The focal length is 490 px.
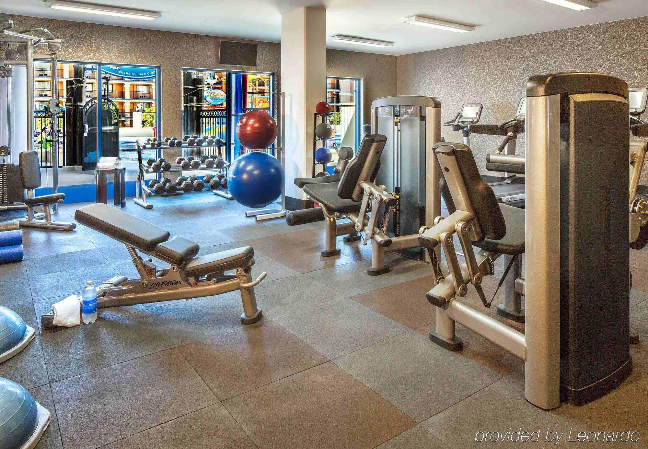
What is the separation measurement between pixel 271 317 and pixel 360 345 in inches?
23.4

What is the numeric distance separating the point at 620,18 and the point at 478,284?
642cm

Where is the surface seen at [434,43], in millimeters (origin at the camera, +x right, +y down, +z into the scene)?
(1936, -3169, 8508)

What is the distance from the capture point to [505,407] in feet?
5.98

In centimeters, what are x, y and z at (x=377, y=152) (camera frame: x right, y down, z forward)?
(39, -51, 349)

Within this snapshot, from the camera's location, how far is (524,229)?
7.48 ft

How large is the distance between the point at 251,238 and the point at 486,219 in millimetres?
3017

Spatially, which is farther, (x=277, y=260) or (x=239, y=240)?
(x=239, y=240)

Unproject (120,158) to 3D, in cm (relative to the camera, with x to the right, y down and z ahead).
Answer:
(-280, -90, 668)

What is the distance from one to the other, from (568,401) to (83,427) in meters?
1.77

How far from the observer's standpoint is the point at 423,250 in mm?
3912

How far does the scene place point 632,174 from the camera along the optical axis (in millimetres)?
2346

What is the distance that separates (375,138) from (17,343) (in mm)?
2444

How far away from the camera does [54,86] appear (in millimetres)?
5605

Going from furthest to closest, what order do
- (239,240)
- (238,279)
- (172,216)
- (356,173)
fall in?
(172,216)
(239,240)
(356,173)
(238,279)

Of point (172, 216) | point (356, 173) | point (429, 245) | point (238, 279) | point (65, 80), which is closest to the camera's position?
point (429, 245)

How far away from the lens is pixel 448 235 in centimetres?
203

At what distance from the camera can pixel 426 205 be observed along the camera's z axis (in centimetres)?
368

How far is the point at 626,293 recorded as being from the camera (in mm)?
1938

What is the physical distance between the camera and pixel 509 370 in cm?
210

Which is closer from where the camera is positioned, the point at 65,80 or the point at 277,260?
the point at 277,260

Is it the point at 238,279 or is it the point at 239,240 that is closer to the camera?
the point at 238,279

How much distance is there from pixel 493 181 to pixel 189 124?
17.4 ft
